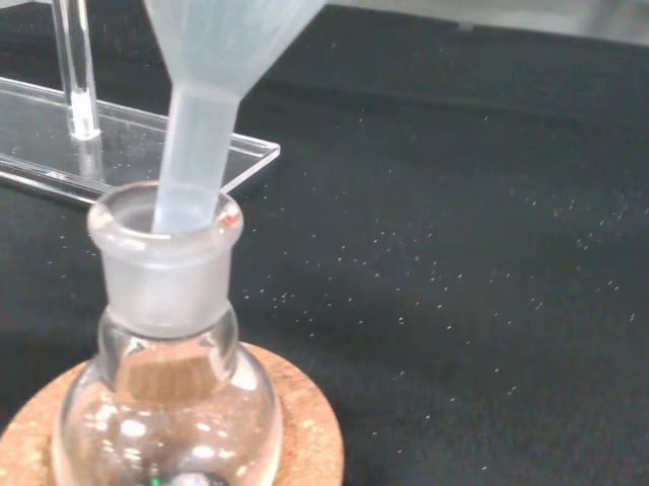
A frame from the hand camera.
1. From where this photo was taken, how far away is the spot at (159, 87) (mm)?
I'd say 466 mm.
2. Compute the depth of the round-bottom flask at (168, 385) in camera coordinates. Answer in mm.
It's 125 mm away.
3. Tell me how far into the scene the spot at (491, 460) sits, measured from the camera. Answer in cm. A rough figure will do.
19 cm from the camera.
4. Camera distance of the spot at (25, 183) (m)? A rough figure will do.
Its depth is about 0.31 m.
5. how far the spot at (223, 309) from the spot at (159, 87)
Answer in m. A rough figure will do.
Looks like 0.37 m.
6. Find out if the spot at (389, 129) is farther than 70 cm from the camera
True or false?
false
